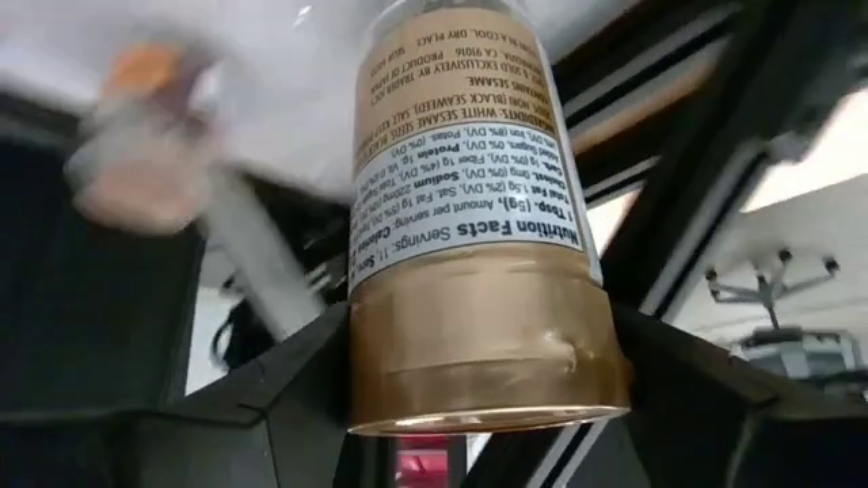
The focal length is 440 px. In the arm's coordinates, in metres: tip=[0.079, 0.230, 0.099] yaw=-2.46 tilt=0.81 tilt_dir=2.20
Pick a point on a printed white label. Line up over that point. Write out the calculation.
Printed white label: pixel (468, 231)
Going straight down, the gripper lands at: (485, 319)
Gap right in the picture ≈ -0.007 m
Gap up in the picture ≈ 0.031 m
Picture right, in the arm's axes = (cos(yaw), sin(yaw)) = (cos(-2.46), sin(-2.46)) = (-0.777, -0.630)
Picture up, in the arm's axes = (-sin(yaw), cos(yaw)) = (0.630, -0.777)
Move = gap right × picture right + gap up × picture up = -0.007 × (-0.777, -0.630) + 0.031 × (0.630, -0.777) = (0.025, -0.020) m
Target = tip + move = (0.079, 0.230) + (0.025, -0.020) = (0.104, 0.210) m
Distance to move = √(0.025² + (-0.020)²) = 0.032 m
Lined up before the move (within 0.02 m)? 0.032 ≥ 0.02, so no
